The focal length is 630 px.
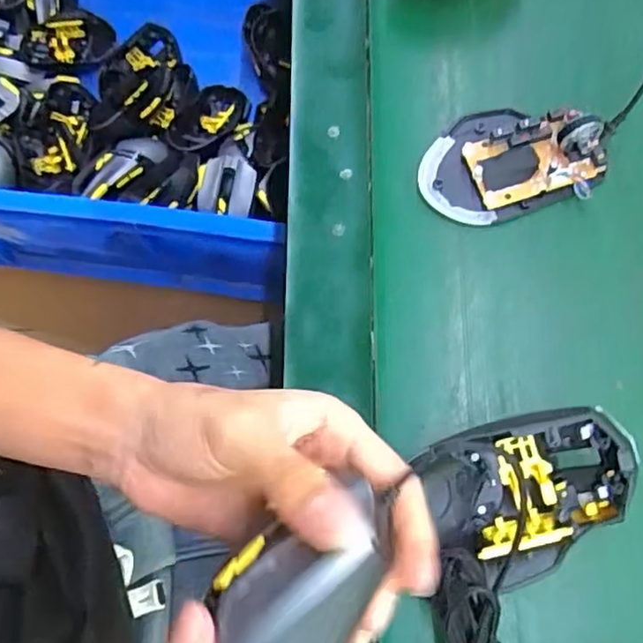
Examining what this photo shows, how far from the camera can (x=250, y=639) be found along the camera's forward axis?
0.659 feet

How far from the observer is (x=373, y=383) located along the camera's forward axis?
0.357 metres

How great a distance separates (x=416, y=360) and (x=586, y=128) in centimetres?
16.5

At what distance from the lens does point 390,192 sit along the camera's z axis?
386 mm

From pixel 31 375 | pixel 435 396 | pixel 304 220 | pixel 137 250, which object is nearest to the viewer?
pixel 31 375

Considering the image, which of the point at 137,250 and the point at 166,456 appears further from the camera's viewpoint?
the point at 137,250

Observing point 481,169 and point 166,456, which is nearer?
point 166,456

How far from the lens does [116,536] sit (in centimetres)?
38.2

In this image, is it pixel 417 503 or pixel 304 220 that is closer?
pixel 417 503

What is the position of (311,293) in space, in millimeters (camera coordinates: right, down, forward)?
(-5, -16, 370)

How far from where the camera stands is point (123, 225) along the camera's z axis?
0.595 meters

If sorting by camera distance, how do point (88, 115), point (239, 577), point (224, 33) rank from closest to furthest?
point (239, 577) < point (88, 115) < point (224, 33)

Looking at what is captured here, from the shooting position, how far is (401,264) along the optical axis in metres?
0.376

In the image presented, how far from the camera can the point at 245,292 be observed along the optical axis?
0.742 m

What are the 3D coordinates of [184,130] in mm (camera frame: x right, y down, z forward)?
(-155, -217, 731)

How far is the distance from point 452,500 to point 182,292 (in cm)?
53.0

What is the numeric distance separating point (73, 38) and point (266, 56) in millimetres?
261

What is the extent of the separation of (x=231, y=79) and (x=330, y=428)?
0.670 m

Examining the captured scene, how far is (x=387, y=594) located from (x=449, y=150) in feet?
0.888

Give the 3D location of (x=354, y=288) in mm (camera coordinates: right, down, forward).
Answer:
(20, -19, 373)

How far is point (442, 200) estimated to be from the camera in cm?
38.0

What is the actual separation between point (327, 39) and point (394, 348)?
0.213m

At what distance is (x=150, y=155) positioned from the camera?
703mm
